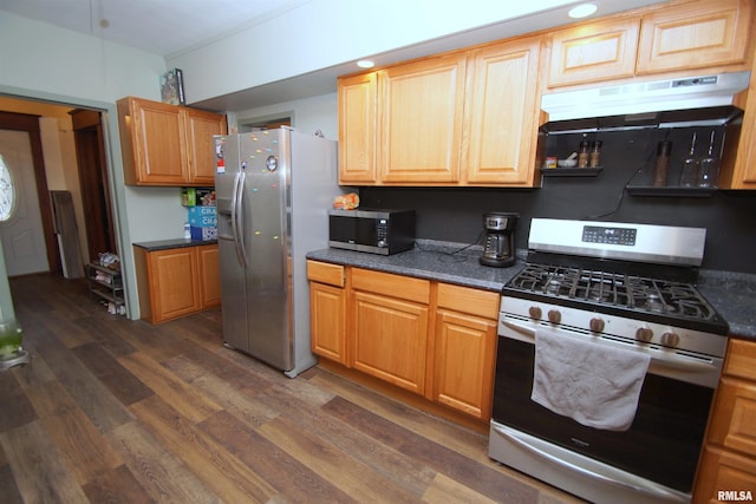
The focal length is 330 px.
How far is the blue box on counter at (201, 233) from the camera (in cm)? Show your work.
Opposite edges: (190, 233), (217, 234)
Physical size ≈ 30.2 cm
Apparent size = √((217 − 190)² + (234 − 233)²) = 27 px
Distance = focal length × physical size / apparent size = 330 × 30.2 / 27 = 369.1 cm
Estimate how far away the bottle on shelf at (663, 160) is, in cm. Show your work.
Opposite edges: (665, 140), (659, 186)
Physical size ≈ 24.5 cm
Apparent size = √((665 − 659)² + (186 − 140)²) = 46 px
Distance = focal length × physical size / apparent size = 330 × 24.5 / 46 = 175.8 cm
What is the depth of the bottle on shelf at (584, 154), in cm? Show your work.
Opposite edges: (584, 139), (582, 168)
Physical size ≈ 16.4 cm
Apparent size = √((584 − 582)² + (168 − 139)²) = 29 px
Distance = focal length × physical size / apparent size = 330 × 16.4 / 29 = 186.6 cm
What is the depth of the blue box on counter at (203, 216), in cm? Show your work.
Opposite edges: (187, 216), (216, 216)
Physical size ≈ 33.0 cm
Apparent size = 216 − 187 = 29 px
Distance = focal length × physical size / apparent size = 330 × 33.0 / 29 = 375.5 cm
